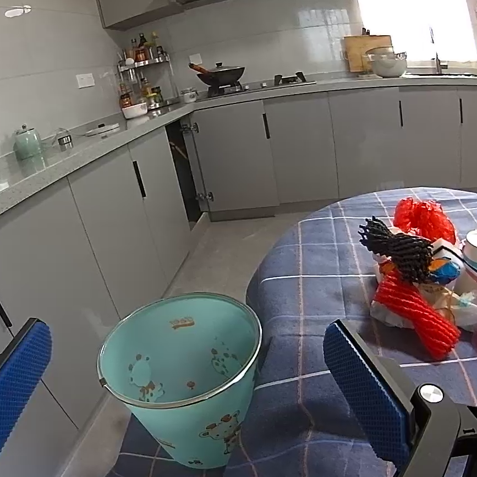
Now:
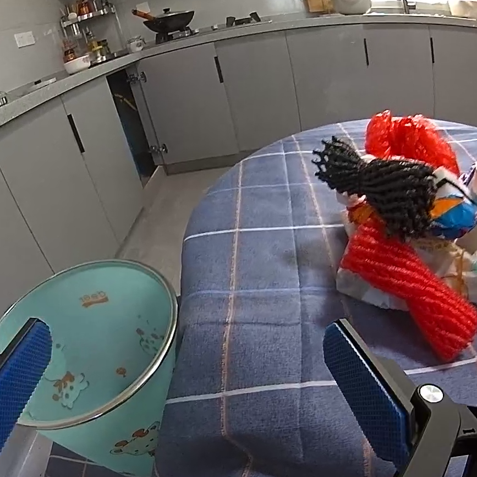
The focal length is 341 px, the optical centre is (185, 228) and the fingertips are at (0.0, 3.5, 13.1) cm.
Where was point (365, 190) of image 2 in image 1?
[390, 253]
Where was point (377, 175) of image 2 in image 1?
[398, 244]
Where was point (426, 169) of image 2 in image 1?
[426, 242]
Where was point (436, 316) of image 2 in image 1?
[431, 330]
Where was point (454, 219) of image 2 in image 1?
[443, 272]
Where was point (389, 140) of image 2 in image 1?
[410, 217]
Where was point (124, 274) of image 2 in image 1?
[213, 304]
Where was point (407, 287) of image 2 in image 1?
[412, 312]
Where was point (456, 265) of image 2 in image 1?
[447, 301]
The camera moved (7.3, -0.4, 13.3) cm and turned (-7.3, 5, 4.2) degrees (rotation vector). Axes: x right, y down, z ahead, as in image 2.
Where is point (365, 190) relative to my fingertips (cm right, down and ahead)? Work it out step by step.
In image 1: (390, 253)
Lens distortion: too large to triangulate
Depth ~ 21.0 cm
Right of the camera ~ 12.4 cm
Down from the camera ~ -2.6 cm
From the fingertips = (right, down, depth) - fingertips = (12.4, -2.6, 21.0) - (0.0, 3.5, 13.1) = (12.4, -6.1, 7.9) cm
If I closed now, would that point be between the fingertips? no
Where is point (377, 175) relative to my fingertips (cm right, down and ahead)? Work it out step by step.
In image 1: (398, 244)
Lens distortion: too large to triangulate
Depth ~ 19.7 cm
Right of the camera ~ 12.6 cm
Down from the camera ~ -3.4 cm
From the fingertips = (right, down, depth) - fingertips = (12.6, -3.4, 19.7) - (0.0, 3.5, 13.1) = (12.6, -6.9, 6.6) cm
If I closed now, would that point be between the fingertips? no
